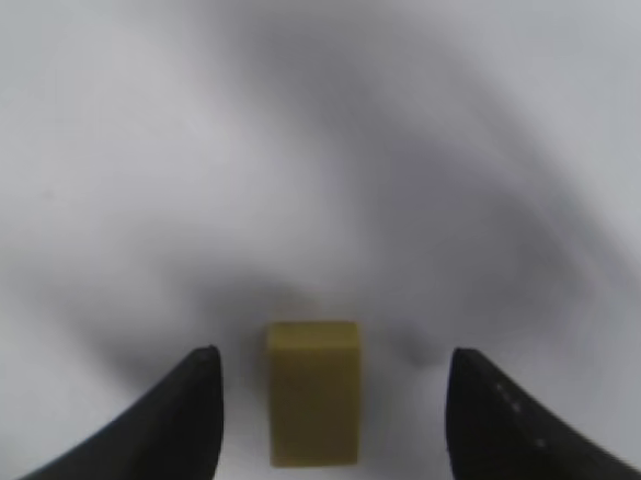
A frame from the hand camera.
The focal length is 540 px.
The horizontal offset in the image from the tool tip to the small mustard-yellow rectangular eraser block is 0.4 centimetres to the left.
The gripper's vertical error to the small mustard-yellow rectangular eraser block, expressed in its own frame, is 0.7 centimetres down.
